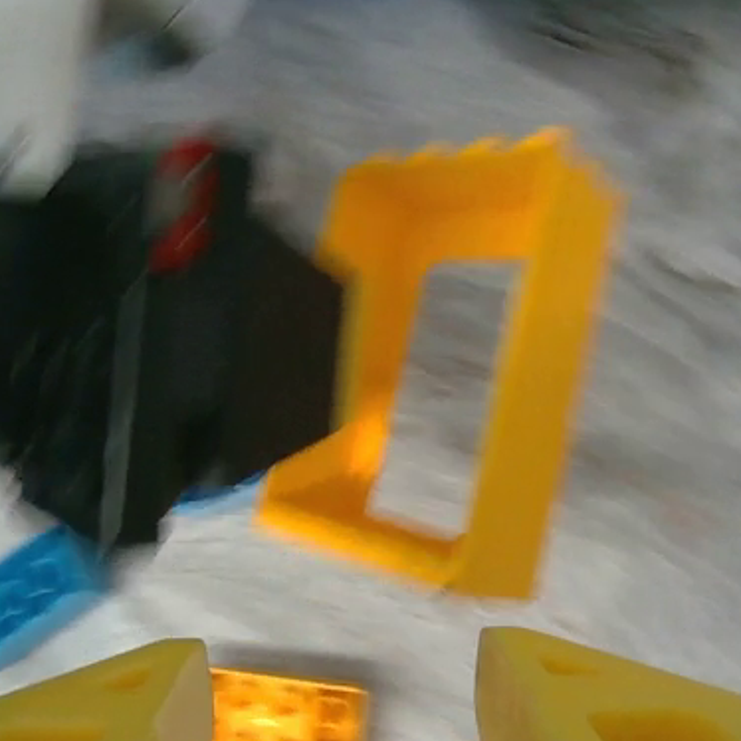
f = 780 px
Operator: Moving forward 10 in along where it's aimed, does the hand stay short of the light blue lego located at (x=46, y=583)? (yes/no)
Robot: No.
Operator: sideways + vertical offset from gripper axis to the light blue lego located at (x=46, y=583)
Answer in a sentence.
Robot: The alignment correction needed for the light blue lego located at (x=46, y=583) in the tool frame is 4.3 in to the left and 5.0 in down.
